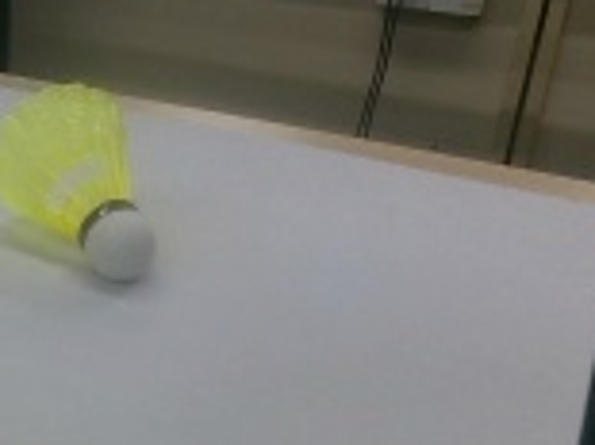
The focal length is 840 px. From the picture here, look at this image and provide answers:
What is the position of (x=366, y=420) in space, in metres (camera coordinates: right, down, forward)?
(0.019, 0.058, 0.250)

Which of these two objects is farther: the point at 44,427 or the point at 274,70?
the point at 274,70

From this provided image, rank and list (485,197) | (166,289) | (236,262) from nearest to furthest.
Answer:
(166,289)
(236,262)
(485,197)

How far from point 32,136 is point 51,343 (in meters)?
0.094

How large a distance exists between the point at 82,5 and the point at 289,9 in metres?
0.455

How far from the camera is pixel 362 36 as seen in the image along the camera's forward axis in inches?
61.56

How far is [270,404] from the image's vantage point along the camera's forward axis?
0.251 m

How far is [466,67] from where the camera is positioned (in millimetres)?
1533

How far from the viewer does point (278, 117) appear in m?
1.659

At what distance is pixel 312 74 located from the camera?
1.614m

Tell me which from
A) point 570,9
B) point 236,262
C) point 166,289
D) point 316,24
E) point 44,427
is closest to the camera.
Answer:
point 44,427

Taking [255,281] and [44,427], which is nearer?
[44,427]

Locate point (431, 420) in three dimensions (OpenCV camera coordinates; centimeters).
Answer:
(3.8, 5.8, 25.5)

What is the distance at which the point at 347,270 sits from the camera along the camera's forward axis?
34.3 cm

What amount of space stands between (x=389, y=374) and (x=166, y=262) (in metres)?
0.102

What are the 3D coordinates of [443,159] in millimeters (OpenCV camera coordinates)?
(86, -38, 556)

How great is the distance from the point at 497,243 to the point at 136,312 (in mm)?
169

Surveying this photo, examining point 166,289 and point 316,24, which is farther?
point 316,24

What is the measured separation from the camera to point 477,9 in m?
1.492

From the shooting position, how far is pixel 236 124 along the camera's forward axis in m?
0.591

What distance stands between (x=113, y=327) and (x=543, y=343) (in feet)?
0.479

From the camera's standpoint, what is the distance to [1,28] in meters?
1.289

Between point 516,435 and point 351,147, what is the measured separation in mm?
334
